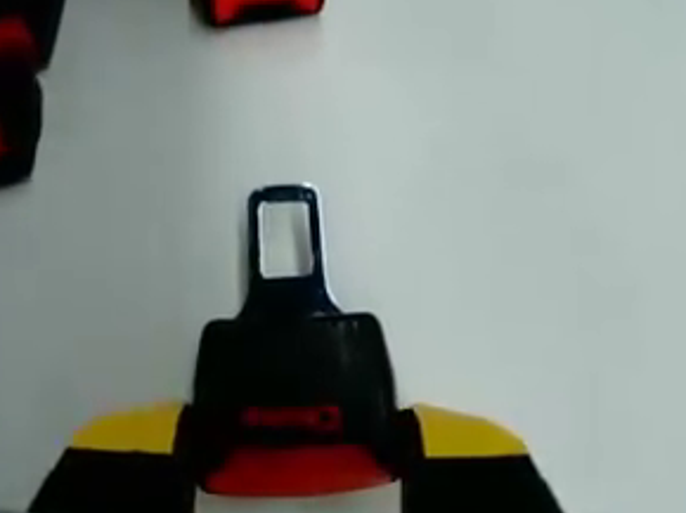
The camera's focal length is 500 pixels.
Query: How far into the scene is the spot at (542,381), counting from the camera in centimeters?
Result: 14.7 cm
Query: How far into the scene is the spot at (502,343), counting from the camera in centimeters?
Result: 15.0 cm
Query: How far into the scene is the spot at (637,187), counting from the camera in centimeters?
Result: 17.8 cm
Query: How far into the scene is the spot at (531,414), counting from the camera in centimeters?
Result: 14.3 cm
